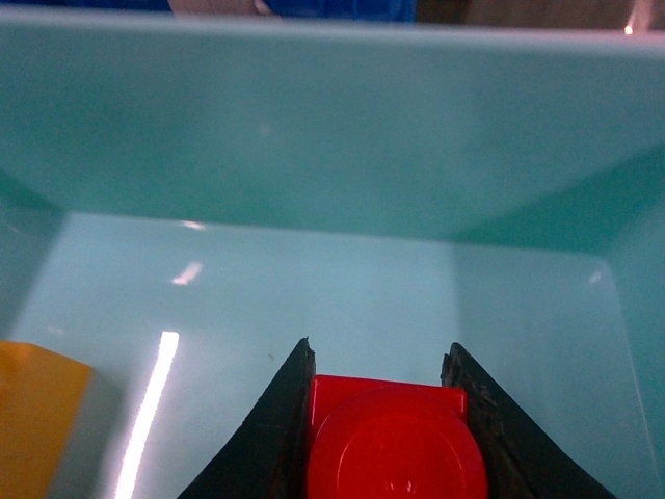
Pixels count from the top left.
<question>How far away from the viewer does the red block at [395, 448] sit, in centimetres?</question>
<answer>About 6.6 centimetres from the camera.</answer>
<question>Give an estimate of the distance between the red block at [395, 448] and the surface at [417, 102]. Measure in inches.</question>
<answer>Looks like 3.9 inches.</answer>
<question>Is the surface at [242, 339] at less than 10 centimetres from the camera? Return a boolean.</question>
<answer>False</answer>
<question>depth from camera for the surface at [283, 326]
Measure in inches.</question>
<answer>Maybe 6.8 inches.</answer>
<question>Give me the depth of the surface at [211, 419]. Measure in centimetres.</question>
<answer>It's about 15.7 centimetres away.</answer>
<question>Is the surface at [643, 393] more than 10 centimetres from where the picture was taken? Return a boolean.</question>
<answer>True</answer>
